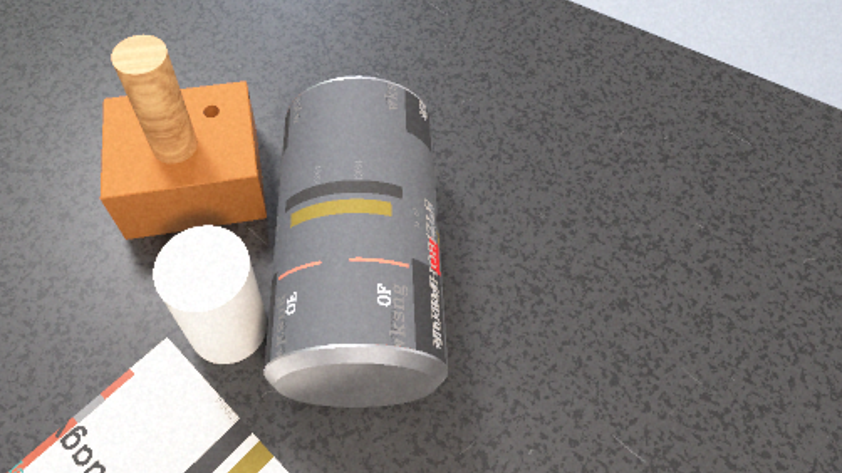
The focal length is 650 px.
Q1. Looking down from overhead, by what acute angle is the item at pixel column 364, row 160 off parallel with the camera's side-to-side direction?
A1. 87 degrees

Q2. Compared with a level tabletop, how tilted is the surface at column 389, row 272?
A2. 20 degrees

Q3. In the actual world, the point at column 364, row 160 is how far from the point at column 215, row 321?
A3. 0.079 meters

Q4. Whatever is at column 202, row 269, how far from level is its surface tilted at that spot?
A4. 0 degrees

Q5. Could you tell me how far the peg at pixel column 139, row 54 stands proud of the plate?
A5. 0.056 meters

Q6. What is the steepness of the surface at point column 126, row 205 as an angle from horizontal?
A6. 90 degrees

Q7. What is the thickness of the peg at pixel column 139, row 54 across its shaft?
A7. 0.020 meters

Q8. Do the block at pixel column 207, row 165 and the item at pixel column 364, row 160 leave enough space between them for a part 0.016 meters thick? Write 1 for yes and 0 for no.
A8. 0

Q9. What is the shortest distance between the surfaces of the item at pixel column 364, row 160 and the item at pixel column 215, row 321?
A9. 0.005 meters

